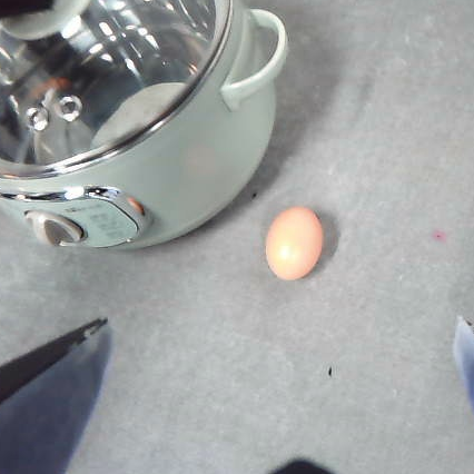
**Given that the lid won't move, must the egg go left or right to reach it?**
left

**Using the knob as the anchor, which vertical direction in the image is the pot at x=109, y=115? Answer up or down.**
up

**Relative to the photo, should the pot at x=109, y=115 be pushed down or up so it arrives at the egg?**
down

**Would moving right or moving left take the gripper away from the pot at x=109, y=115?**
right

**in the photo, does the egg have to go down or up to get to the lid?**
up

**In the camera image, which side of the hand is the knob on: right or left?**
left

